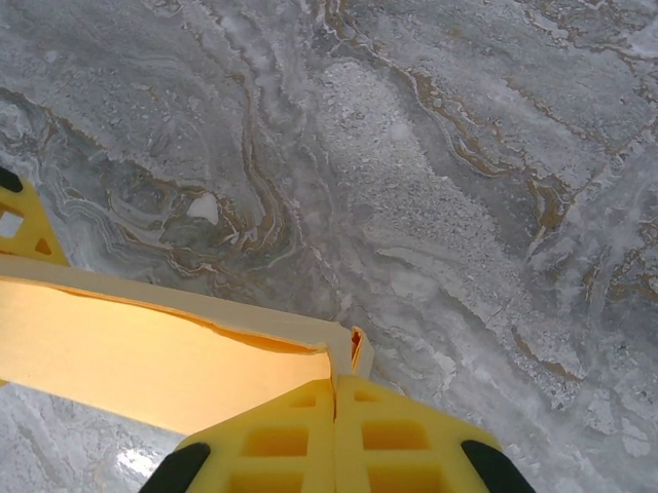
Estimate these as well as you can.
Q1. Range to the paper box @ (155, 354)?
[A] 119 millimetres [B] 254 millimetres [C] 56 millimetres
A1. A

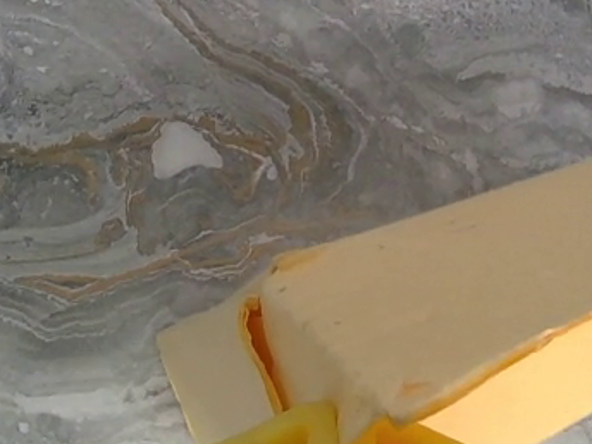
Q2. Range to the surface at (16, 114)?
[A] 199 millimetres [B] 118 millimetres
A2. A

